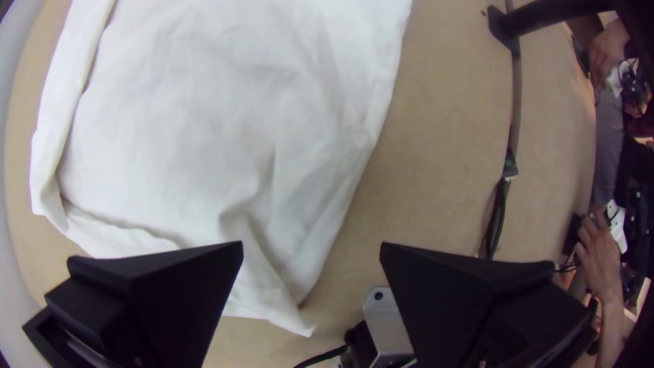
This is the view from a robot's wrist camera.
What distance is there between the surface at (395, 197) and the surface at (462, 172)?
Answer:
6.7 cm
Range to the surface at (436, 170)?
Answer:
16.6 cm
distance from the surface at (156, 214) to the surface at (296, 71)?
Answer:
15.2 cm
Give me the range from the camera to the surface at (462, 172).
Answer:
16.8 cm
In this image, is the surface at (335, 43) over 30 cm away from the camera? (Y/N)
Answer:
N
